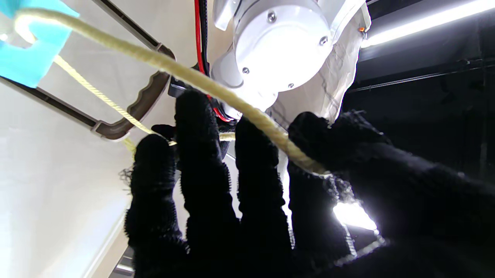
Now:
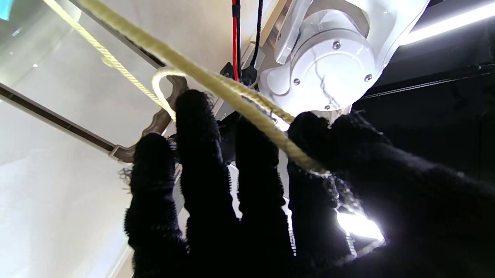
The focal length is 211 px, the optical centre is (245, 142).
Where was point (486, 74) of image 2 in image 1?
[474, 69]
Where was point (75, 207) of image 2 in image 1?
[57, 186]
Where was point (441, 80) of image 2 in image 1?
[432, 73]
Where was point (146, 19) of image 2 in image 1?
out of view
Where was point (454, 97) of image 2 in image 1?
[442, 91]
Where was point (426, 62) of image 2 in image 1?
[417, 55]
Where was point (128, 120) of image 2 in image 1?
[114, 98]
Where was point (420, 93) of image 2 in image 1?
[410, 87]
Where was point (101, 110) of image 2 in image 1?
[84, 86]
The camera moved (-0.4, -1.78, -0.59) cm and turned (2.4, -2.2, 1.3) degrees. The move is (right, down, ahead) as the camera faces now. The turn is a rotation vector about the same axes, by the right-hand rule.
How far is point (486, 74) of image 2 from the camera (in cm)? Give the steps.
In image 1: (474, 69)
Lens distortion: too large to triangulate
Estimated depth ≈ 121.3 cm
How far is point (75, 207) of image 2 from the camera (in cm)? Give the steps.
In image 1: (57, 186)
Lens distortion: small
Corrected for the turn = (57, 186) rotated by (-2.4, 2.2, -1.3) degrees = (70, 198)
Parallax in y = 198 − 207 = -9 px, too small to triangulate
Estimated depth ≈ 38.7 cm
